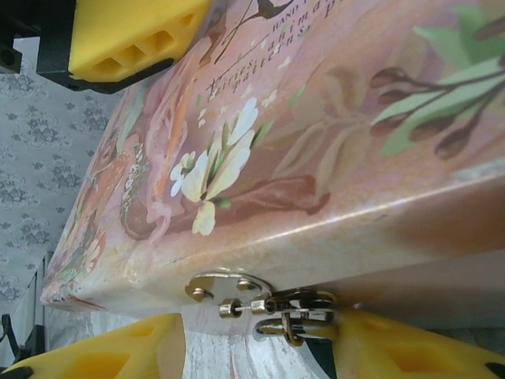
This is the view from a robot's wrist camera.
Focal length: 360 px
Are the gripper fingertips closer than 3 in to the hasp located at (220,288)? (yes/no)
yes
